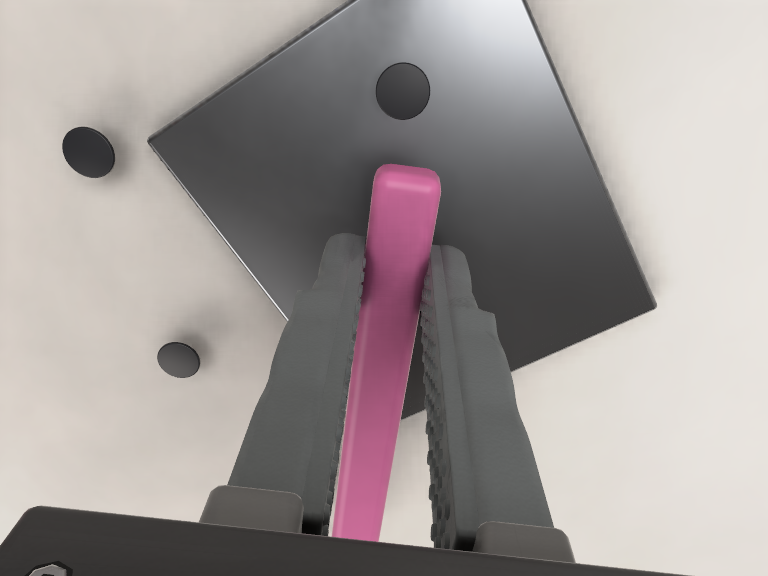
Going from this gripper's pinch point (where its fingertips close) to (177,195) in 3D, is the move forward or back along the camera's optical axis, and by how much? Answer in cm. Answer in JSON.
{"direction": "forward", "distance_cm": 2.5}

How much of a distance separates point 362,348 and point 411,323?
1.7 cm

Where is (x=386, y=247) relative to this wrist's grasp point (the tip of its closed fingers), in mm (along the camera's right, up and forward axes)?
(-2, 4, -17)

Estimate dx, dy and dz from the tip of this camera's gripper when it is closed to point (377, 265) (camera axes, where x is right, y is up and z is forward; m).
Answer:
(-0.005, -0.001, -0.015)

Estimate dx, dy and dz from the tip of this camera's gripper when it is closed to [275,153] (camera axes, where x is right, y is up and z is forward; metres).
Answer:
(-0.037, 0.036, 0.009)

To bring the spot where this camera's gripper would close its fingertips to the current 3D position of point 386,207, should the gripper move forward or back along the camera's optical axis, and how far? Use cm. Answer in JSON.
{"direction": "back", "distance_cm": 2.3}

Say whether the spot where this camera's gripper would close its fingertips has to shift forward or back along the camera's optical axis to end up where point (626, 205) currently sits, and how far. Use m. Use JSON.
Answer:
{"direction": "forward", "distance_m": 0.022}

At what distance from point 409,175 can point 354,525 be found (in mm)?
130

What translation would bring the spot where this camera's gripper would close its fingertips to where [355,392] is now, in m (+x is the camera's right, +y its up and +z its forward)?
(-0.012, -0.040, 0.007)

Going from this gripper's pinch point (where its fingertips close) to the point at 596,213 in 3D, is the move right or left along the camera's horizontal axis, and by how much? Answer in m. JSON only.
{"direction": "right", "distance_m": 0.067}

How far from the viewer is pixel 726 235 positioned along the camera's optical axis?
0.636 ft

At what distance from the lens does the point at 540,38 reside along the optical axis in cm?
16.0

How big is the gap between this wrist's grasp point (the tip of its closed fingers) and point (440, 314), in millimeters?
43

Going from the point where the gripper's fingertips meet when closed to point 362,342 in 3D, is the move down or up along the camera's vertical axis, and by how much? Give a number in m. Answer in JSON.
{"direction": "down", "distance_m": 0.023}

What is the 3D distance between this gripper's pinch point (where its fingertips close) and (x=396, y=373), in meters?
0.033

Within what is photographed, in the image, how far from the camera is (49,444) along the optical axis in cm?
24.9

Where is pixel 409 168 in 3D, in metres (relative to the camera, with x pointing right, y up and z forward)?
(0.007, 0.032, 0.148)

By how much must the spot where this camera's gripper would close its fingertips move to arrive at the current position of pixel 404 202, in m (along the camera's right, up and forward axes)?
(0.002, 0.015, -0.023)

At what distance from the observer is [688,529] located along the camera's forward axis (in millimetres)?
262

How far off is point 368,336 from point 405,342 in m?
0.011
